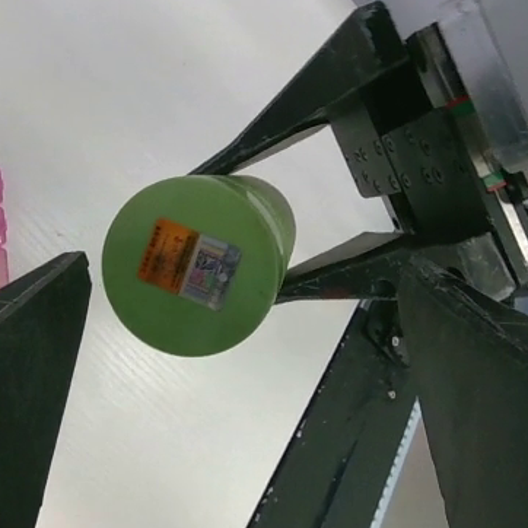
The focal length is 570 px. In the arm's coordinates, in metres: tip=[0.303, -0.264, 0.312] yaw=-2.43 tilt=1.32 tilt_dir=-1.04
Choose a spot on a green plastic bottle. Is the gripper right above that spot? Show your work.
Green plastic bottle: pixel (197, 248)
Where the gripper would land: (236, 272)
Offset right in the image: about -0.009 m
Offset up in the image: about 0.006 m
Image right, in the arm's axes = (cos(yaw), sin(yaw)) = (cos(-2.43), sin(-2.43)) = (-0.757, -0.653)
Image up, in the arm's axes = (-sin(yaw), cos(yaw)) = (0.653, -0.757)
Move = offset right * image right + offset up * image up = -0.009 * (-0.757, -0.653) + 0.006 * (0.653, -0.757) = (0.011, 0.001) m
Goal = tip + move = (0.303, -0.264) + (0.011, 0.001) = (0.314, -0.263) m
Distance to move = sqrt(0.011^2 + 0.001^2) = 0.011 m
Lined up (within 0.02 m)? 0.011 < 0.02, so yes
